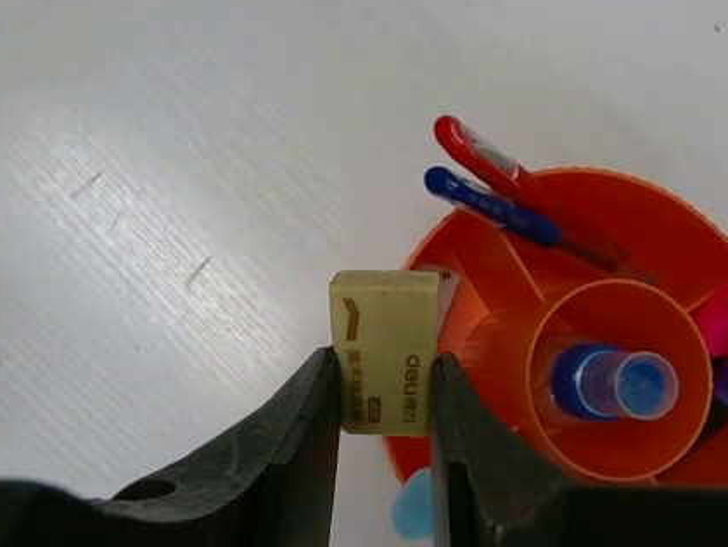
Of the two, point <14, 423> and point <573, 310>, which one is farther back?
Point <14, 423>
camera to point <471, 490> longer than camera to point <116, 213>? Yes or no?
No
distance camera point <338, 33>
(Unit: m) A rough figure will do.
0.34 m
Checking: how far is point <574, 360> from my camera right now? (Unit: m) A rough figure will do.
0.19 m
